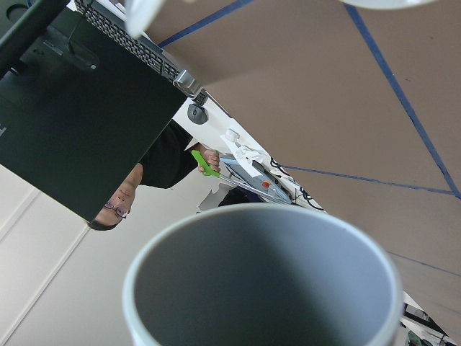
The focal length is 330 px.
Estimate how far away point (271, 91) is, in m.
0.560
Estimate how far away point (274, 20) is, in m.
0.410
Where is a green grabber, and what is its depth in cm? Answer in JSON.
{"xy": [197, 155], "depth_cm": 143.6}
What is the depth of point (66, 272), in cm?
238.4
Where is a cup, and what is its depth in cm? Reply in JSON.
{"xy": [255, 274], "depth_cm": 15.6}
